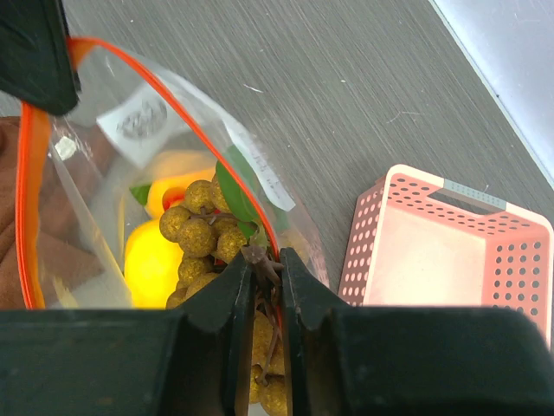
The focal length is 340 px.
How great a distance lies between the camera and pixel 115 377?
0.099 feet

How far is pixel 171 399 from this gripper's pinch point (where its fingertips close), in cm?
11.3

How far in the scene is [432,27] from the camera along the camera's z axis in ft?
1.65

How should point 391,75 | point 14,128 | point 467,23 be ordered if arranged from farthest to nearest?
1. point 467,23
2. point 391,75
3. point 14,128

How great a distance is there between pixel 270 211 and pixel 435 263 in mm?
345

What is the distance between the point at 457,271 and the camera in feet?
1.39

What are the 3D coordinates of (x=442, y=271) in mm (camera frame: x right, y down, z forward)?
(212, 74, 420)

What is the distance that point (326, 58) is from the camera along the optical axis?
1.466 ft

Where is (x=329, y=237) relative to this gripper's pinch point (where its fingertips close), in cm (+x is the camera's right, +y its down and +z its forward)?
(6.9, 1.2, 24.8)

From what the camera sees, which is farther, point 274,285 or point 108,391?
point 274,285

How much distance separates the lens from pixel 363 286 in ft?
1.05

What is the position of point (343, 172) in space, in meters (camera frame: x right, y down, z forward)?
(0.087, -0.048, 0.419)

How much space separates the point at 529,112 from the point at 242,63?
0.43 meters

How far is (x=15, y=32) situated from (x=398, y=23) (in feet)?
1.65

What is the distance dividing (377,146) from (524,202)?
0.776 ft

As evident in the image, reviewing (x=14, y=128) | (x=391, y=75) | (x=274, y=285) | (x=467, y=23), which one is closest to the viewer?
(x=274, y=285)

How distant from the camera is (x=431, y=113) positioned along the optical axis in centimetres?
47.0

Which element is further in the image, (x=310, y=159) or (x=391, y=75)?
(x=391, y=75)

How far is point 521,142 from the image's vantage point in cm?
50.0

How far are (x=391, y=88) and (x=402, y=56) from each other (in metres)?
0.06

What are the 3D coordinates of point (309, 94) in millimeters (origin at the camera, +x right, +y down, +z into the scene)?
(47, -148, 430)

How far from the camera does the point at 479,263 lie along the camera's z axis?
0.43 meters

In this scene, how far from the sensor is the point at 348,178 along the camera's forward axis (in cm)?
41.9

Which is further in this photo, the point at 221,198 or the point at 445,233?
the point at 445,233

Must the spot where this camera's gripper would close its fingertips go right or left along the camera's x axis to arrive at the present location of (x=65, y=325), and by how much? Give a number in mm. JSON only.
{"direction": "left", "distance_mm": 18}

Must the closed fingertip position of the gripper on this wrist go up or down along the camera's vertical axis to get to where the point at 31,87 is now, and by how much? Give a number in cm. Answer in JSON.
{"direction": "up", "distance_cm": 6.9}

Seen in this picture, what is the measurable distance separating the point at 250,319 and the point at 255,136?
1.035ft
